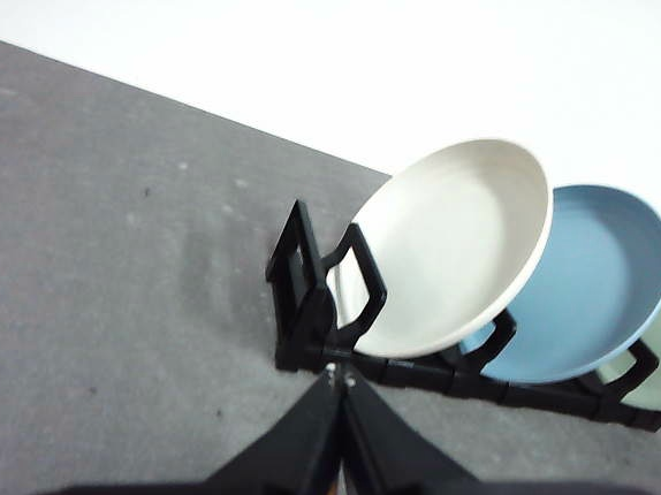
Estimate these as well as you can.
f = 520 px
If someone slid the rack at (x=312, y=342) over to the large round matte cream plate at (x=455, y=229), would it travel up or down in the frame? Up
hand right of the blue plate at (x=593, y=294)? True or false? False
The large round matte cream plate at (x=455, y=229) stays put; if you carried the blue plate at (x=593, y=294) there, would you move it right or left across the image? Left
What direction should the gripper shift laterally to get farther from the rack at (x=312, y=342)? Right
